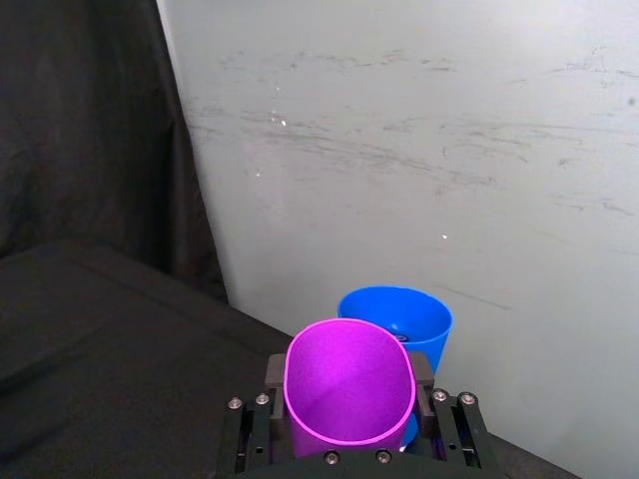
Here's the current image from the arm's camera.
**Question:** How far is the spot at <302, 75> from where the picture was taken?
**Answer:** Around 64.3 cm.

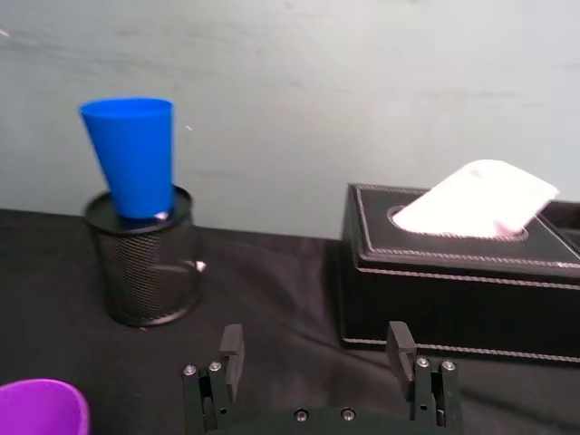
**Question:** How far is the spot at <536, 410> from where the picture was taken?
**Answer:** Around 25.3 cm.

